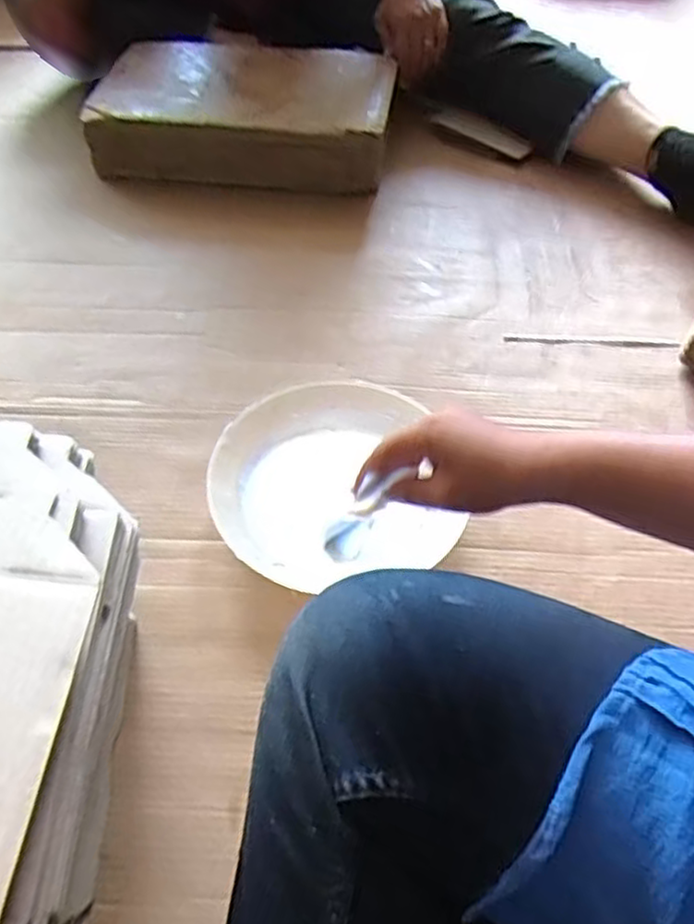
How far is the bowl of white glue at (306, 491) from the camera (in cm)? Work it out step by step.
Endpoints: (209, 515), (466, 515)
True size ≈ 22.2 cm
Size in pixels = 466 - 209 = 257 px
Focal length ≈ 710 px
Depth = focal length · true size / size in pixels = 710 · 22.2 / 257 = 61.3 cm
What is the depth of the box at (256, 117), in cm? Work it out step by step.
Endpoints: (81, 107), (387, 127)
True size ≈ 40.3 cm
Size in pixels = √((387 - 81)² + (127 - 107)²) = 307 px
Depth = focal length · true size / size in pixels = 710 · 40.3 / 307 = 93.2 cm
